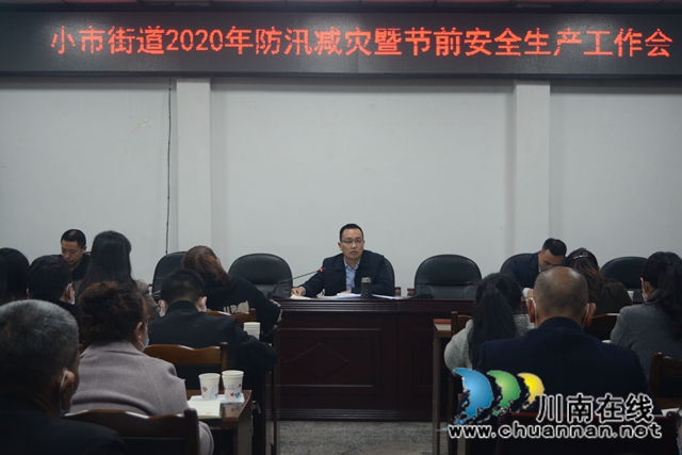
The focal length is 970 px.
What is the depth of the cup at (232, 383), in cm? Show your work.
Edges: (232, 369), (232, 400)
Physical size ≈ 10.6 cm
Apparent size = 400 − 369 = 31 px
Depth = focal length × physical size / apparent size = 970 × 10.6 / 31 = 331.7 cm
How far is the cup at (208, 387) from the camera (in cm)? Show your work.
Edges: (209, 372), (209, 399)
Physical size ≈ 9.4 cm
Apparent size = 399 − 372 = 27 px
Depth = focal length × physical size / apparent size = 970 × 9.4 / 27 = 337.7 cm
